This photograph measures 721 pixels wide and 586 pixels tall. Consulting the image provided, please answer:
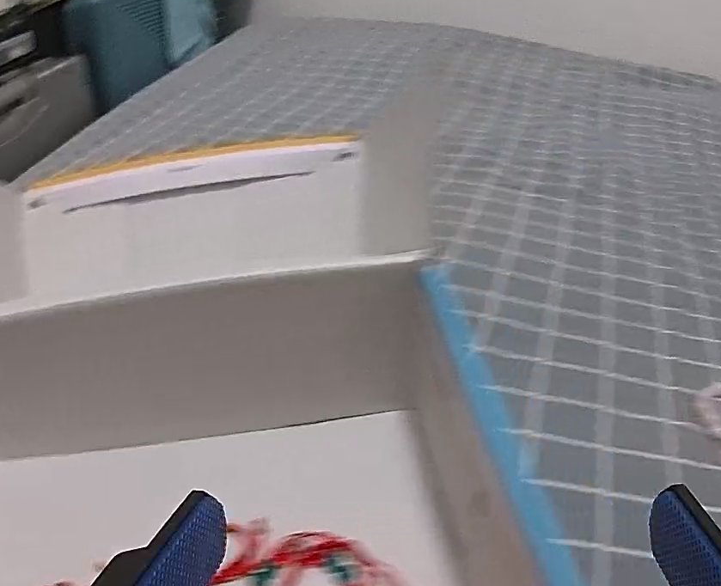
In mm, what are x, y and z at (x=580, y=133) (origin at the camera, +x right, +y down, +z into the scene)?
(343, -265, 773)

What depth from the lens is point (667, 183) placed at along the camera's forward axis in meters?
0.66

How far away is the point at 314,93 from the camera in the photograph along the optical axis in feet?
2.89

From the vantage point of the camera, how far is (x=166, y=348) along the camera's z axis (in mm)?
273

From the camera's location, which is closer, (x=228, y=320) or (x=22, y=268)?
(x=228, y=320)

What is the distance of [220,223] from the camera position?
1.551 ft

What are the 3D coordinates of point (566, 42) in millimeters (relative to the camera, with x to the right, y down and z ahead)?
(434, -574, 1024)

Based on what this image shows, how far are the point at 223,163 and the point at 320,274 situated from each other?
25.8 centimetres

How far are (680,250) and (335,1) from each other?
3.313 ft

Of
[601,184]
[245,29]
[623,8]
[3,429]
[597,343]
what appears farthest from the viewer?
[245,29]

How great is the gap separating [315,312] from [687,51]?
3.666ft

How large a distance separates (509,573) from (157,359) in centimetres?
20.9

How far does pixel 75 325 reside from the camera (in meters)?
0.25

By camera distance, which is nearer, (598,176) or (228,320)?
(228,320)

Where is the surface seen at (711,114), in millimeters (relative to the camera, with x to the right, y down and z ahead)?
(664, -374, 826)

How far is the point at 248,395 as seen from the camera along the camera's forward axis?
30.6cm

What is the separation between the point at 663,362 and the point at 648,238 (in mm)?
221

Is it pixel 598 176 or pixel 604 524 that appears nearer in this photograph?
pixel 604 524

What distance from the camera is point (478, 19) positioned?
1068mm

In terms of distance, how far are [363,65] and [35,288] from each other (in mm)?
738

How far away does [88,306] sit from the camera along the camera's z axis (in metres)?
0.25

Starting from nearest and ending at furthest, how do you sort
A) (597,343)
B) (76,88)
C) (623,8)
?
(597,343), (76,88), (623,8)

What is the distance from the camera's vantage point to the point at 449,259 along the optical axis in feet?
1.59
